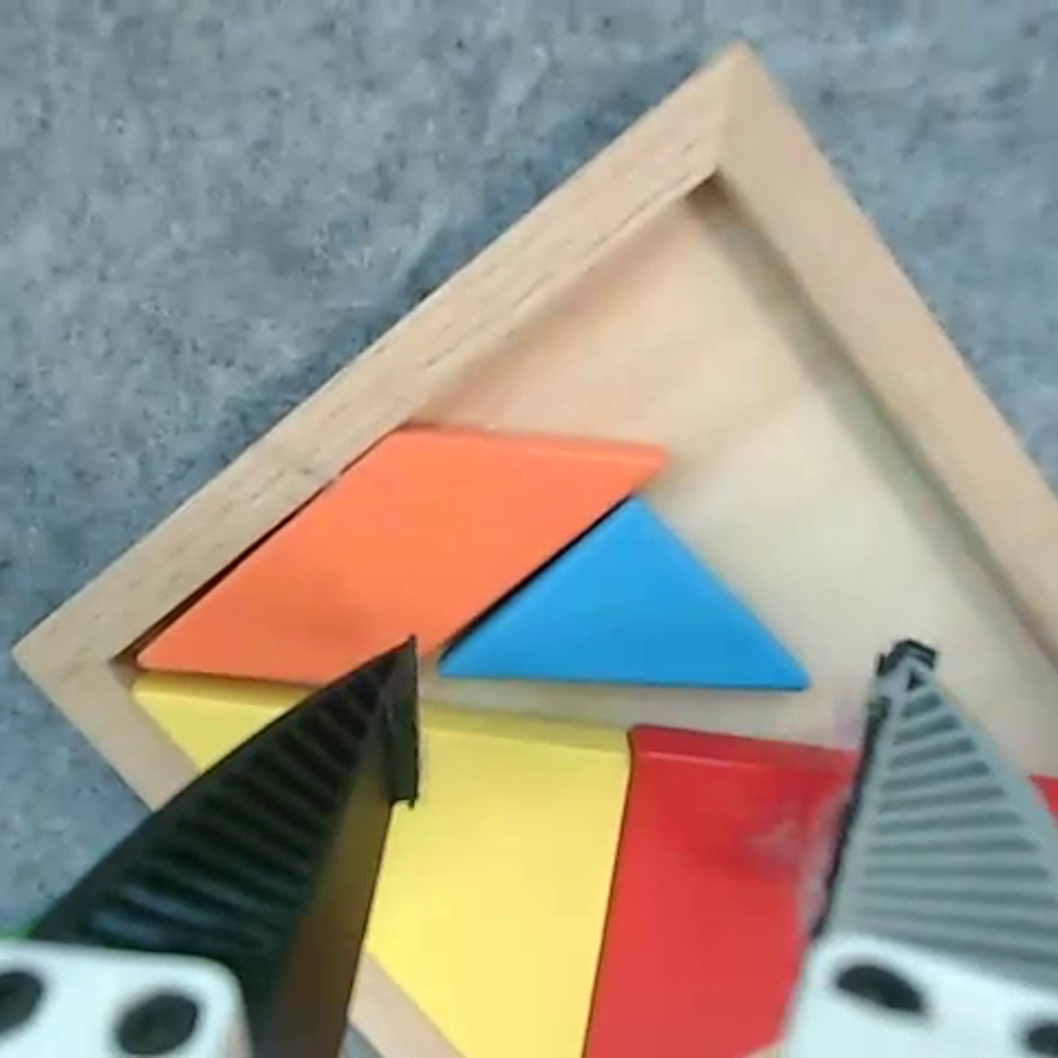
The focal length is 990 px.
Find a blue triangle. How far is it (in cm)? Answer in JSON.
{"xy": [627, 618], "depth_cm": 12.7}
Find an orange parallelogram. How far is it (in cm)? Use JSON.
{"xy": [393, 552], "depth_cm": 12.7}
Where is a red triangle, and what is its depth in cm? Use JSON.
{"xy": [715, 882], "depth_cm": 13.5}
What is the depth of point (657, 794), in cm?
13.2
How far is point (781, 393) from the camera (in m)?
0.12
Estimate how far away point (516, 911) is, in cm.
13.9
